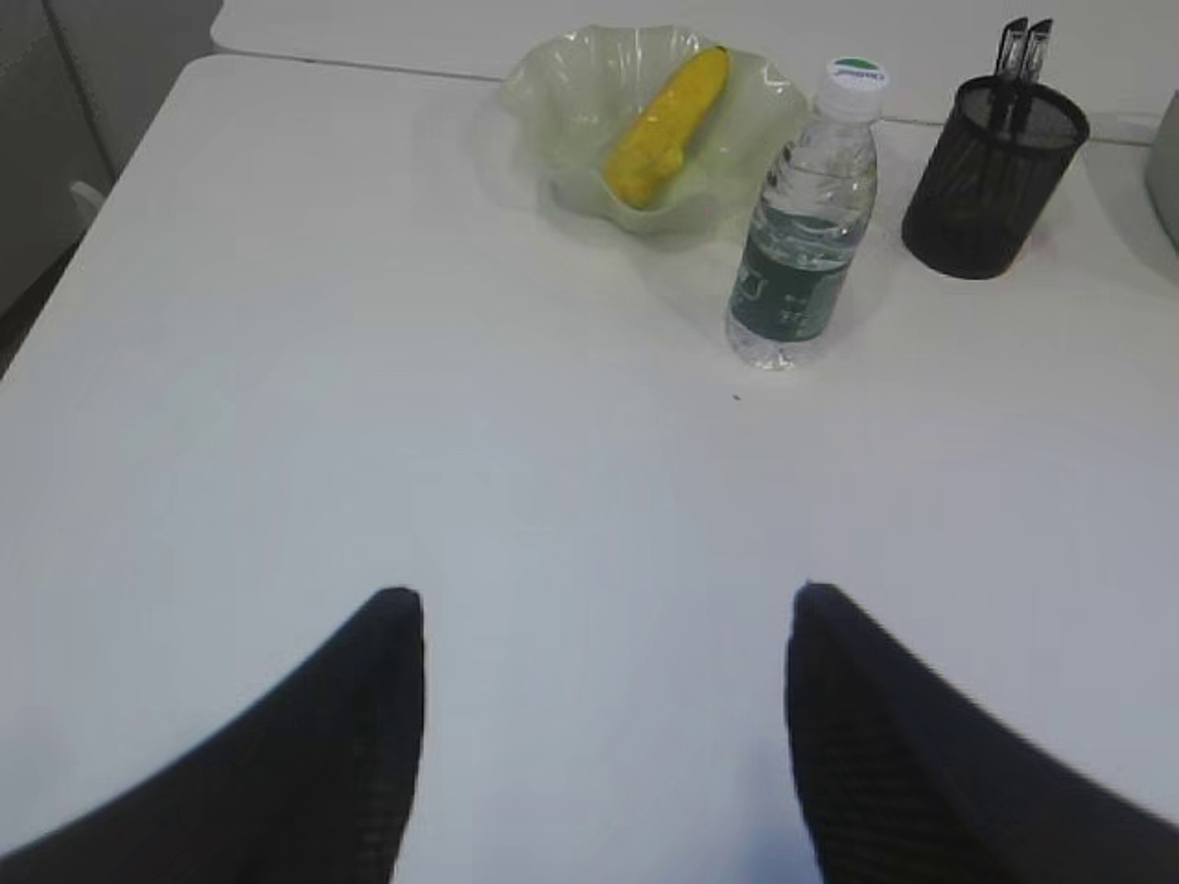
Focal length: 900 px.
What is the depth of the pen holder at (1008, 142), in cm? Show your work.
True size ≈ 7.5 cm
Edge pixels: (937, 145), (1041, 208)
Size in pixels = √((1041 − 937)² + (208 − 145)²) = 122 px
Distance = focal length × true size / size in pixels = 900 × 7.5 / 122 = 55.3 cm
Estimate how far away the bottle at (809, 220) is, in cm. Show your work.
True size ≈ 17.8 cm
Edge pixels: (758, 366), (865, 62)
Size in pixels = √((865 − 758)² + (366 − 62)²) = 322 px
Distance = focal length × true size / size in pixels = 900 × 17.8 / 322 = 49.8 cm
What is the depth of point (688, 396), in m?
0.524
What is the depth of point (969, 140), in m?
0.560
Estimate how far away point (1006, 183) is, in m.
0.560
